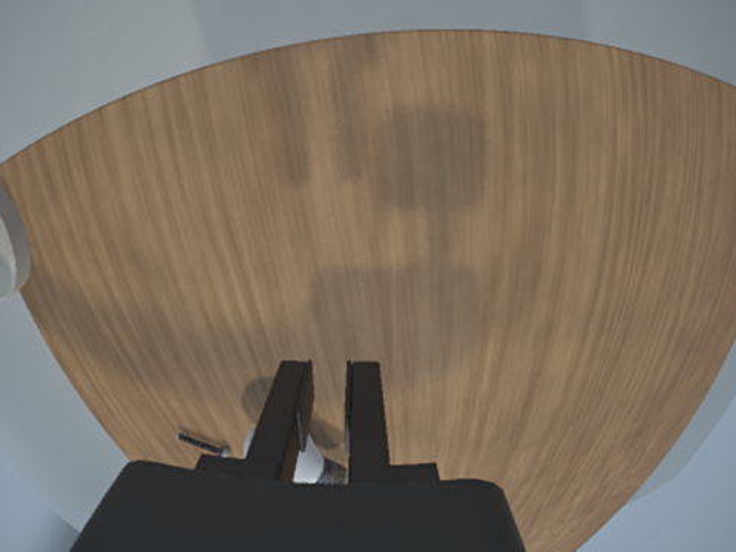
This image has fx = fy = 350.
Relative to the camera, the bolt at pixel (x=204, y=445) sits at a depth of twenty-four centimetres.
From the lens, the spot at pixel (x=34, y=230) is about fifteen centimetres away.
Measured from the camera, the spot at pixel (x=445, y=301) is twenty centimetres away.
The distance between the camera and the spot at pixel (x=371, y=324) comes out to twenty-one centimetres.
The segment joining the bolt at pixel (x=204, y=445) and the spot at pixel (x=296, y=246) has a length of twenty centimetres.
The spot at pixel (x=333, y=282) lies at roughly nineteen centimetres from the camera.
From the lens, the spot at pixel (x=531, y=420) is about twenty-seven centimetres away.
